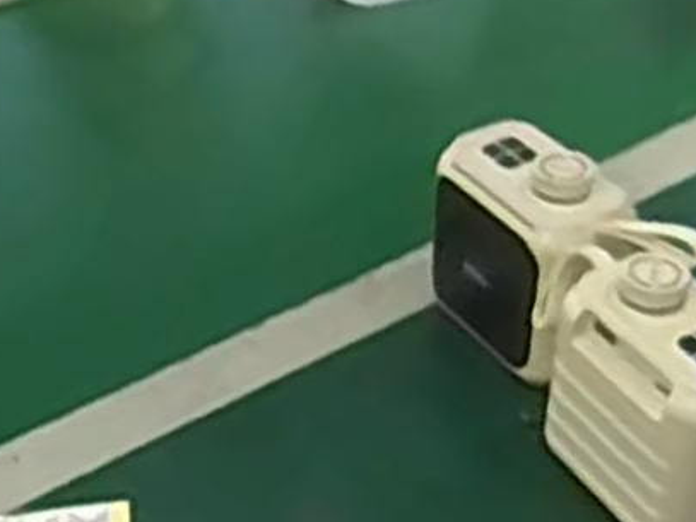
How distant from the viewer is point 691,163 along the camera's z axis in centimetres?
76.6

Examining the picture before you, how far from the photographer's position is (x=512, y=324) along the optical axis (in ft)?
2.008

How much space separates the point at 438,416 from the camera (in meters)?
0.603

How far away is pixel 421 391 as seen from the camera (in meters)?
0.616

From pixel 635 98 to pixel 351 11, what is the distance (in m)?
0.209

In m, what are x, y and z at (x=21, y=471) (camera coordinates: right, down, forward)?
(-0.141, 0.091, 0.579)

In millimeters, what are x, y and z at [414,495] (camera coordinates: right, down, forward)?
(28, 98, 567)

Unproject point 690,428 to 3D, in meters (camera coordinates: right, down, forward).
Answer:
(0.122, 0.060, 0.495)

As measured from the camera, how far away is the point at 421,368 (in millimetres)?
632

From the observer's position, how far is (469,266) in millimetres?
631

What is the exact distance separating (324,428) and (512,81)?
1.449 ft

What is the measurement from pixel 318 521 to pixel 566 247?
0.152 meters

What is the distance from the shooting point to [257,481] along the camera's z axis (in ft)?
1.876

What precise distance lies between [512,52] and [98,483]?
1.696 feet

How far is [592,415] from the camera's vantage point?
54.0 cm

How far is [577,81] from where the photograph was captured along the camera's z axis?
37.98 inches
